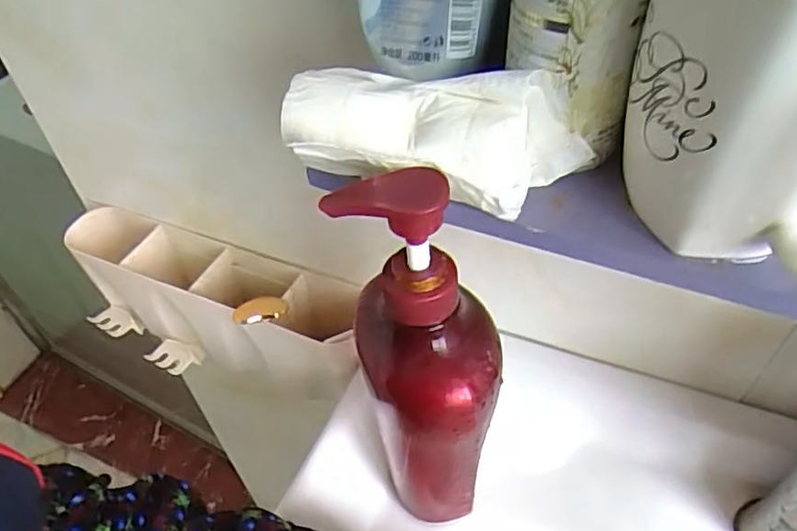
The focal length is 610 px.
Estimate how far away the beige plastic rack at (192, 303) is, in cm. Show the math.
Edge pixels: (67, 248), (353, 344)
Real span ~ 27.6 cm
Apparent span = sqrt((353 - 67)**2 + (344 - 248)**2) = 302 px
Distance = focal length * real span / apparent span = 610 * 27.6 / 302 = 55.7 cm
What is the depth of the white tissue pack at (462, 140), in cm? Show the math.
Edge pixels: (283, 142), (590, 146)
Real span ~ 12.7 cm
Apparent span = sqrt((590 - 283)**2 + (146 - 142)**2) = 307 px
Distance = focal length * real span / apparent span = 610 * 12.7 / 307 = 25.2 cm
